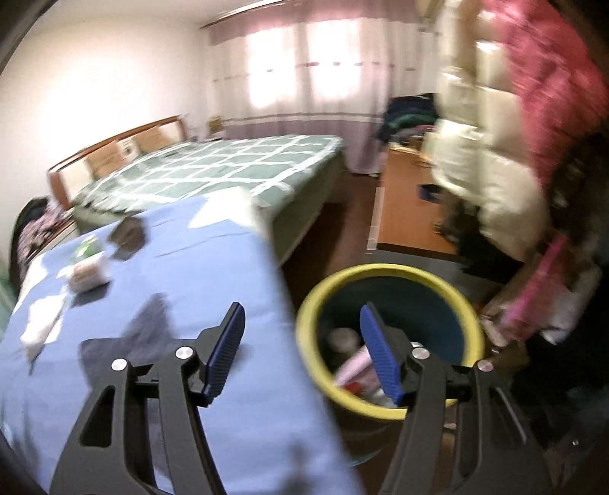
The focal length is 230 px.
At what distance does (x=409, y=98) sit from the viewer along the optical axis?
6.590 feet

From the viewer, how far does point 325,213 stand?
87.52 inches

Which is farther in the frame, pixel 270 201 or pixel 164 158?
pixel 164 158

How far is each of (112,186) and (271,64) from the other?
241.2cm

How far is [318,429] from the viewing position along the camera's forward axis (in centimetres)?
13.3

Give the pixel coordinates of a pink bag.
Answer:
(533, 301)

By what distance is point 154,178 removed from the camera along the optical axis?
144.9 centimetres

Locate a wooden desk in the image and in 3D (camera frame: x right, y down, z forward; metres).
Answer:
[403, 198], at (0.400, -0.199, 0.840)

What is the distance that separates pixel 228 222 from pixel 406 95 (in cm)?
289.7

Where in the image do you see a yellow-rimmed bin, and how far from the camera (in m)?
(384, 270), 0.338 m

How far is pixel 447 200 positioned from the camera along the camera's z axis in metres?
0.58

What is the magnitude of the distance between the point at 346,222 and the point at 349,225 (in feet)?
0.19

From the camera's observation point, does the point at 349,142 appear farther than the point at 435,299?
Yes

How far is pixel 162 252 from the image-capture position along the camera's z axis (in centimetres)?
31.6

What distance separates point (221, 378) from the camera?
0.07m

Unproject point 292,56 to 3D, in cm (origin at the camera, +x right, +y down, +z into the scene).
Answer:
(-11.8, -243.2, 221.0)

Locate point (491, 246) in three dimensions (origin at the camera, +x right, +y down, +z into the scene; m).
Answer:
(0.349, -0.005, 0.325)

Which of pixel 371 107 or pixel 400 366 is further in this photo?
pixel 371 107

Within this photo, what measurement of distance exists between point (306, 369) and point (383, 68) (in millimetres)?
2970

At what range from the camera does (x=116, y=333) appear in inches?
7.67

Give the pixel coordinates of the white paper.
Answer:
[42,320]
